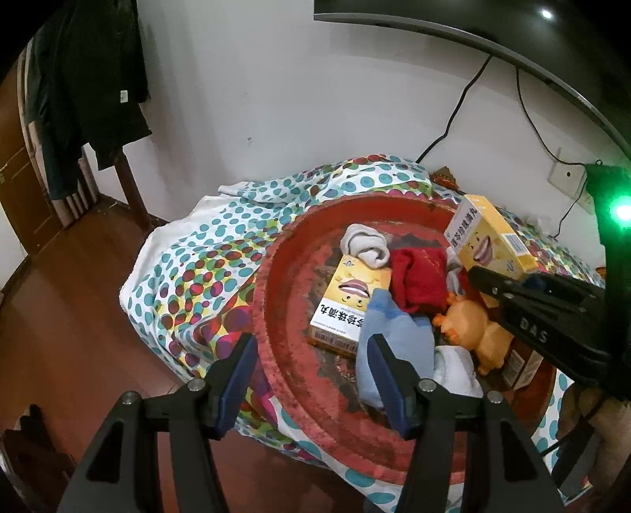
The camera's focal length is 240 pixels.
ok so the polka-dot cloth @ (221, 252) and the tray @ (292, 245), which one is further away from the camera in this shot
The polka-dot cloth
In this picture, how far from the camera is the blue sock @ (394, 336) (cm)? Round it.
Approximately 16 cm
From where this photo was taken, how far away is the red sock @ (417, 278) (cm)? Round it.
Approximately 19 cm
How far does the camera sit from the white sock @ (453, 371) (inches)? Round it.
Approximately 5 in
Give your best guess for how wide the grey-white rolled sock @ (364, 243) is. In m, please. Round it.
Approximately 0.05 m
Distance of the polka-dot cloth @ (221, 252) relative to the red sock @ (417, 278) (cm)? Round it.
Approximately 34 cm
